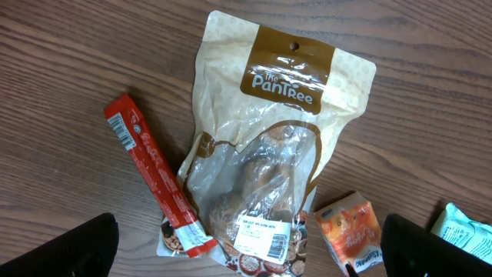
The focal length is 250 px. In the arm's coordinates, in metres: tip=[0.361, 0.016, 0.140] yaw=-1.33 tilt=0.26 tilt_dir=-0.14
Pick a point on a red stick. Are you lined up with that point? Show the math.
Red stick: at (158, 185)
Where the gripper would land: (232, 148)
Error right in the picture: about -0.064 m
Error up in the picture: about -0.034 m
Picture right, in the arm's axes = (cos(yaw), sin(yaw)) = (cos(-1.33), sin(-1.33)) = (0.238, -0.971)
Picture up, in the arm's axes = (-sin(yaw), cos(yaw)) = (0.971, 0.238)
Move = error right * picture right + error up * picture up = -0.064 * (0.238, -0.971) + (-0.034) * (0.971, 0.238) = (-0.048, 0.054) m
Target = tip + move = (0.361, 0.016) + (-0.048, 0.054) = (0.313, 0.070) m
Length of the move = sqrt((-0.048)^2 + 0.054^2) = 0.072 m
Lined up (within 0.02 m)? 0.072 >= 0.02, so no
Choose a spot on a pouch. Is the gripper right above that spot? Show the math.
Pouch: at (266, 154)
Where the gripper would land: (232, 148)
Error right in the picture: about 0.029 m
Error up in the picture: about -0.005 m
Picture right, in the arm's axes = (cos(yaw), sin(yaw)) = (cos(-1.33), sin(-1.33)) = (0.238, -0.971)
Picture up, in the arm's axes = (-sin(yaw), cos(yaw)) = (0.971, 0.238)
Move = error right * picture right + error up * picture up = 0.029 * (0.238, -0.971) + (-0.005) * (0.971, 0.238) = (0.002, -0.029) m
Target = tip + move = (0.361, 0.016) + (0.002, -0.029) = (0.363, -0.013) m
Length of the move = sqrt(0.002^2 + (-0.029)^2) = 0.029 m
Lined up (within 0.02 m)? 0.029 >= 0.02, so no
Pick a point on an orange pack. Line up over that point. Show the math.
Orange pack: at (350, 238)
Where the gripper would land: (232, 148)
Error right in the picture: about 0.115 m
Error up in the picture: about -0.093 m
Picture right, in the arm's axes = (cos(yaw), sin(yaw)) = (cos(-1.33), sin(-1.33)) = (0.238, -0.971)
Picture up, in the arm's axes = (-sin(yaw), cos(yaw)) = (0.971, 0.238)
Move = error right * picture right + error up * picture up = 0.115 * (0.238, -0.971) + (-0.093) * (0.971, 0.238) = (-0.063, -0.134) m
Target = tip + move = (0.361, 0.016) + (-0.063, -0.134) = (0.298, -0.118) m
Length of the move = sqrt((-0.063)^2 + (-0.134)^2) = 0.148 m
Lined up before moving (within 0.02 m)? 0.148 >= 0.02, so no
